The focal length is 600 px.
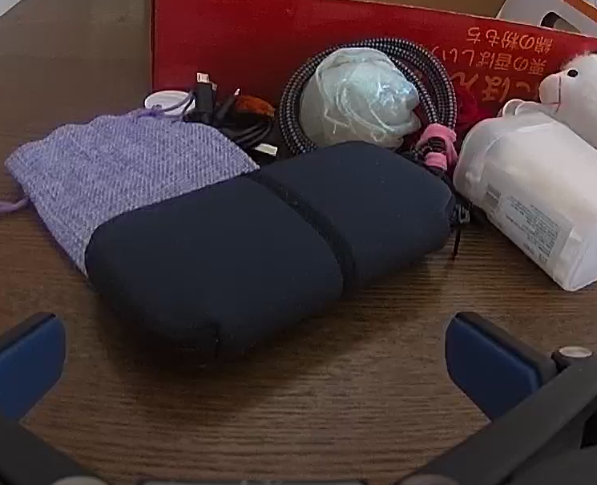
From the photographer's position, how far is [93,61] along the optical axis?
0.382 metres

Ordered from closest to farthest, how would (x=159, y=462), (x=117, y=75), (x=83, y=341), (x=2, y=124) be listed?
(x=159, y=462) < (x=83, y=341) < (x=2, y=124) < (x=117, y=75)

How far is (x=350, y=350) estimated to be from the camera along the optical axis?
21.0 cm

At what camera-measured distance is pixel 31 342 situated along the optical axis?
113 millimetres

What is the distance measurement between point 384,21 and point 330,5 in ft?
0.105

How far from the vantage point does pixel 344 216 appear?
0.701ft

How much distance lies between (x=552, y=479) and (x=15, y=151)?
0.260 metres

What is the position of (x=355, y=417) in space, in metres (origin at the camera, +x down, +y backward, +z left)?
(0.056, -0.187, -0.019)

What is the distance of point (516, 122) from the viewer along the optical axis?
271 mm

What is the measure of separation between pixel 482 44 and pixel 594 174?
0.119 meters

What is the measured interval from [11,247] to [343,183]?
0.448ft

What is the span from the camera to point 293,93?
29.6 centimetres

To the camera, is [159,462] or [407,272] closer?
[159,462]

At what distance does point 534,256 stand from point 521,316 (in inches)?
1.31

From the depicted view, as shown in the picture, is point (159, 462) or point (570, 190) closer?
point (159, 462)

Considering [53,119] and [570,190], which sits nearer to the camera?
[570,190]

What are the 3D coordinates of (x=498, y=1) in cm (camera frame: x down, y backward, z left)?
(-23.2, -53.5, -20.1)

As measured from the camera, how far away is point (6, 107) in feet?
1.042

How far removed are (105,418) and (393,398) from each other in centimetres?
9.3

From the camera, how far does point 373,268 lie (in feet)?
0.696

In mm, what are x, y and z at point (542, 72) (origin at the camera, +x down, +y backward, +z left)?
(-102, -343, -154)

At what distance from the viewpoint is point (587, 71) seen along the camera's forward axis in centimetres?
30.4

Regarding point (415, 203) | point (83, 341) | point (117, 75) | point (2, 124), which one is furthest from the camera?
point (117, 75)
